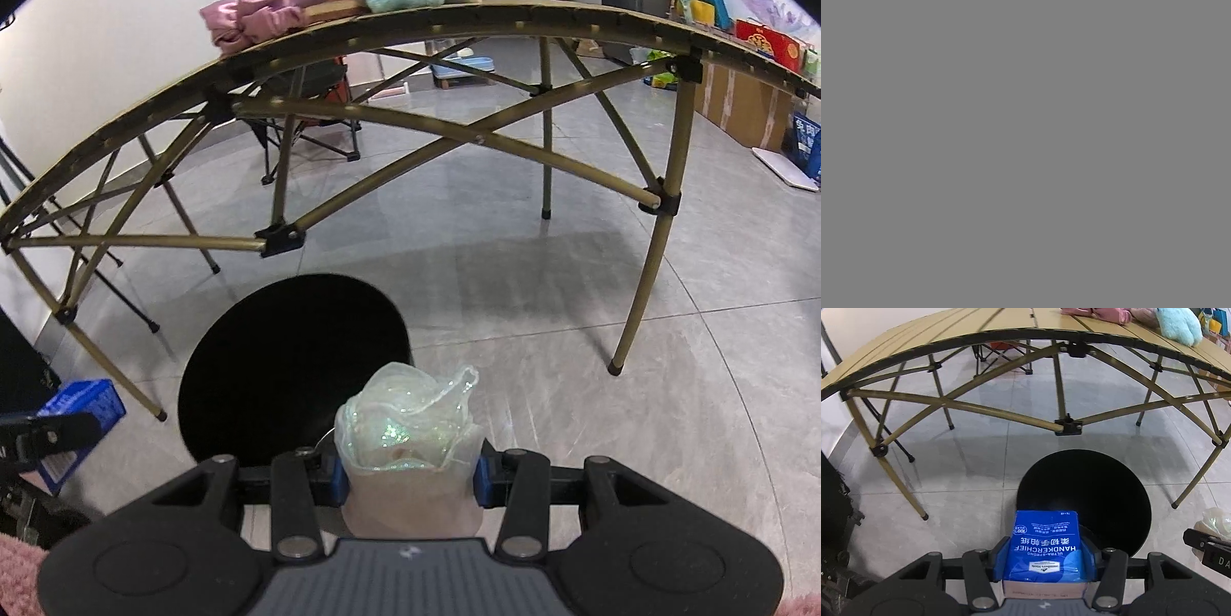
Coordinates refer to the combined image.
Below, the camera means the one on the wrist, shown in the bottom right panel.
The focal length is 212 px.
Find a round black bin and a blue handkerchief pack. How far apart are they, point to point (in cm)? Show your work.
Round black bin: pixel (1092, 493), depth: about 43.5 cm
Blue handkerchief pack: pixel (1045, 545), depth: about 13.4 cm
Offset in the image plane: about 10.0 cm
Depth offset = 43.5 - 13.4 = 30.1 cm
Straight-line distance = sqrt(offset in the image plane^2 + depth offset^2) = sqrt(10.0^2 + 30.1^2) = 31.7 cm
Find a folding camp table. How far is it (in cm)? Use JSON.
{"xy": [961, 334], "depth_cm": 16.4}
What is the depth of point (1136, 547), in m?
0.291
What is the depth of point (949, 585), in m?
0.471
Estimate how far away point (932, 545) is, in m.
0.528
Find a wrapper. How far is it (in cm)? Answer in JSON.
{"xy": [1219, 523], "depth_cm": 16.0}
